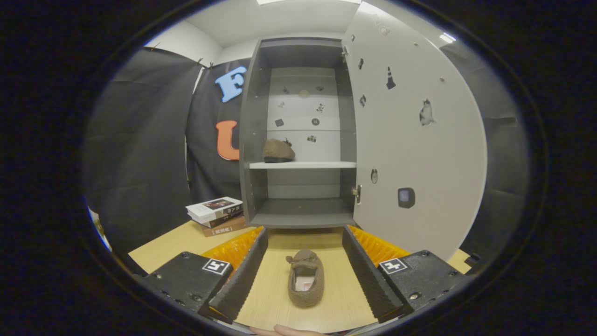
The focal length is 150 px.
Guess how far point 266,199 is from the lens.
63.5 centimetres

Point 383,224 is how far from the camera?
26.7 centimetres

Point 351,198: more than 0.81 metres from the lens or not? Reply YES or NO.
NO

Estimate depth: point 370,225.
32.0 centimetres

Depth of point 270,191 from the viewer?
67.7 centimetres

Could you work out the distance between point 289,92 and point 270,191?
55.9 centimetres

